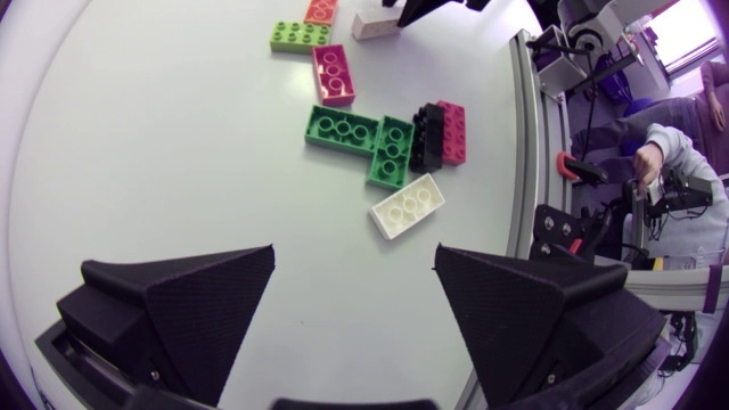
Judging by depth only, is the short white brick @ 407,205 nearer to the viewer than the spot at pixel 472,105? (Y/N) Y.
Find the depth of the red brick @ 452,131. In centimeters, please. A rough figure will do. Roughly 24cm.
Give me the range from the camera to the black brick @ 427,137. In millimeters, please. Roughly 226mm.
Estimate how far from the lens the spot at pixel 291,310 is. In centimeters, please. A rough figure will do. Roughly 21cm.
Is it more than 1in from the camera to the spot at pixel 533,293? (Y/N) Y.
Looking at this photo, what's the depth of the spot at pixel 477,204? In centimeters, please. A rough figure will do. Roughly 26cm.
